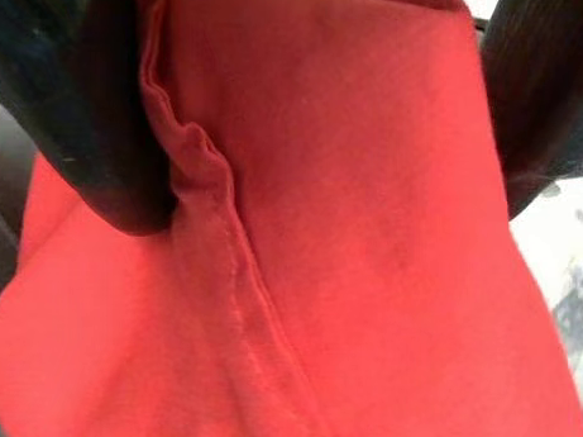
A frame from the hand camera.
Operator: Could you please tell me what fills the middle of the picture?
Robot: Red fabric
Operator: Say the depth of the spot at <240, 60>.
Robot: About 6.5 cm.
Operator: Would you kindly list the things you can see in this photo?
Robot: I can see a red cloth with a raised seam or fold, two dark gripper fingers, and a bit of a pale, blotchy background at the right.
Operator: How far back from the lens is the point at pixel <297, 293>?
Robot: About 6.7 cm.
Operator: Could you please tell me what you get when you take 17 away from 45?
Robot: Taking 17 away from 45 leaves 28.
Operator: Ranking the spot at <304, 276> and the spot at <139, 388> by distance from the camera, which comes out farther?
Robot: The spot at <139, 388>.
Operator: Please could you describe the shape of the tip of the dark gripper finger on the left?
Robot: Its tip is smooth and rounded.
